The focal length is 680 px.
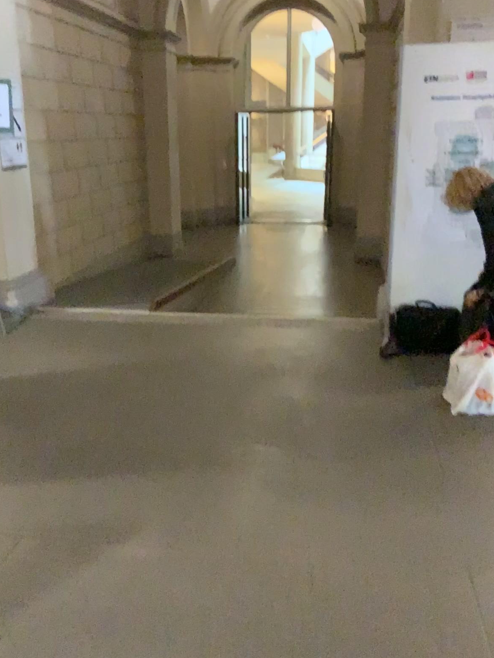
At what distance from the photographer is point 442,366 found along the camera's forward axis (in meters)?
4.30

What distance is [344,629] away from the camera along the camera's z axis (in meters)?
2.08

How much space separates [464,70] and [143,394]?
2752mm

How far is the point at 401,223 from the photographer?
4482 mm

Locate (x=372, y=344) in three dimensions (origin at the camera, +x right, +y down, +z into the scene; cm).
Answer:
(87, 10, 472)

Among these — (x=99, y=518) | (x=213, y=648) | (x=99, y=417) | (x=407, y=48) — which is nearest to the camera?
(x=213, y=648)

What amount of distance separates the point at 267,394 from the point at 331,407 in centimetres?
39

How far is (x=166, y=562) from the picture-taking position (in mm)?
2394

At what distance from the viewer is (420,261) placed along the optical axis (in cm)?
454

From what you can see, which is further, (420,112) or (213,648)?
(420,112)

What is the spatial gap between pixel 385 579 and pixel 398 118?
2965mm

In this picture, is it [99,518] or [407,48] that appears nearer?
[99,518]

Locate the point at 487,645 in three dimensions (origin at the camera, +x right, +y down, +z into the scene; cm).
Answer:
(70, 93, 204)

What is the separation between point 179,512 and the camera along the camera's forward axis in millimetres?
2701

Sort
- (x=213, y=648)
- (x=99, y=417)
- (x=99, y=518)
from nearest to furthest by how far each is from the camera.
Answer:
(x=213, y=648) < (x=99, y=518) < (x=99, y=417)

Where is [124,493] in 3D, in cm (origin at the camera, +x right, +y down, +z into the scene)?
(-51, 68, 283)

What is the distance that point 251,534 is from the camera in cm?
256

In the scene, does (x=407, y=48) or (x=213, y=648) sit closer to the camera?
(x=213, y=648)

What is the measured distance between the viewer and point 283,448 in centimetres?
324

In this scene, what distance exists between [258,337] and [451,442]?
6.14 ft

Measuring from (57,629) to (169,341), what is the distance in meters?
2.86

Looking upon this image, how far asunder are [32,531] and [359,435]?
1.60m

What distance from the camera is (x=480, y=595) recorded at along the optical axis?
7.36 ft
